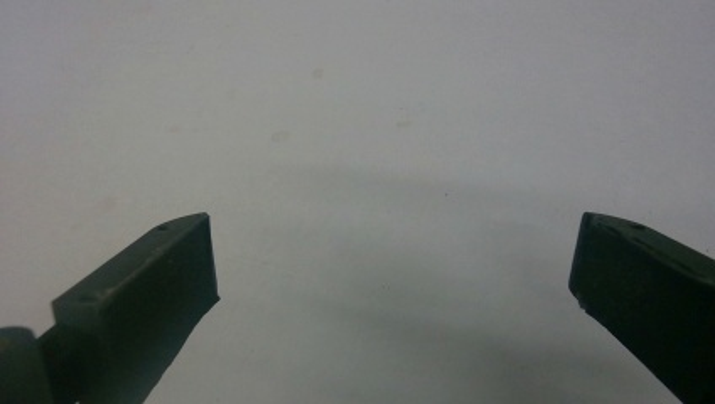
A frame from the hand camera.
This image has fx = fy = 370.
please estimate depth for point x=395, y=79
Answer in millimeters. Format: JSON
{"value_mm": 187}
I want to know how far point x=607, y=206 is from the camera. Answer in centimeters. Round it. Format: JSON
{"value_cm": 14}
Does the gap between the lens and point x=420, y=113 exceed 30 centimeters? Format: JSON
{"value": false}
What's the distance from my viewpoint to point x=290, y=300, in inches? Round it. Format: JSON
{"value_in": 6}
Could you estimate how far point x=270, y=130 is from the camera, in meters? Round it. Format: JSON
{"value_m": 0.18}
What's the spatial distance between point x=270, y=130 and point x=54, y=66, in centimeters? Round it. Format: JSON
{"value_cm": 19}
